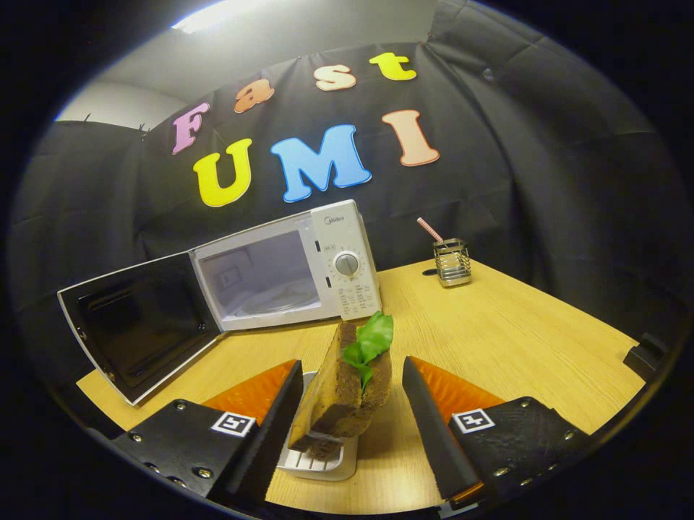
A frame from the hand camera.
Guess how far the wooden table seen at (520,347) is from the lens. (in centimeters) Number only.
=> 23
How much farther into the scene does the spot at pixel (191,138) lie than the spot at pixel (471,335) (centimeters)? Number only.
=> 55
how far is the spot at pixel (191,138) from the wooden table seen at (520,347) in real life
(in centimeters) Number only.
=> 147
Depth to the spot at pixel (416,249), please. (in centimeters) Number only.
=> 83
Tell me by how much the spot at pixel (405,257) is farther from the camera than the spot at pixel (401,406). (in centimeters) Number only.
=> 64
